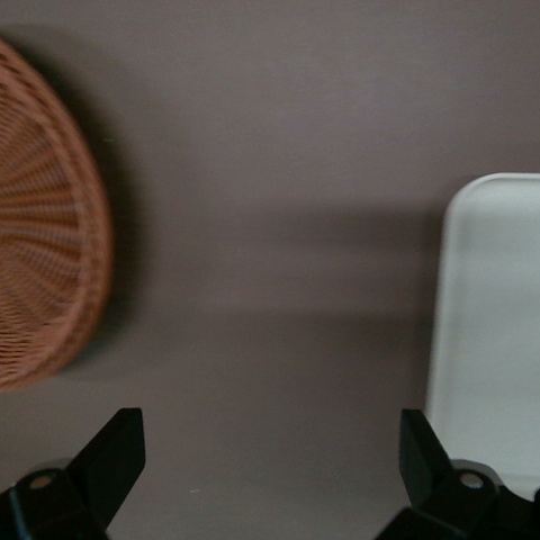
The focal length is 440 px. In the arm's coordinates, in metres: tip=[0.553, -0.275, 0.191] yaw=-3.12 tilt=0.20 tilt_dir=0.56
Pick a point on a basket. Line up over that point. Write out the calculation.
Basket: at (28, 236)
Spot straight below the gripper: (332, 279)
Gap right in the picture ~ -0.250 m
Gap up in the picture ~ 0.032 m
Picture right, in the arm's axes = (cos(yaw), sin(yaw)) = (cos(-3.12), sin(-3.12)) = (-1.000, -0.022)
Picture up, in the arm's axes = (-sin(yaw), cos(yaw)) = (0.022, -1.000)
Move = gap right * picture right + gap up * picture up = -0.250 * (-1.000, -0.022) + 0.032 * (0.022, -1.000) = (0.251, -0.027) m
Goal = tip + move = (0.553, -0.275) + (0.251, -0.027) = (0.804, -0.302) m
Length of the move = sqrt(0.251**2 + (-0.027)**2) = 0.252 m
Lined up to begin with (within 0.02 m)? 0.252 >= 0.02, so no
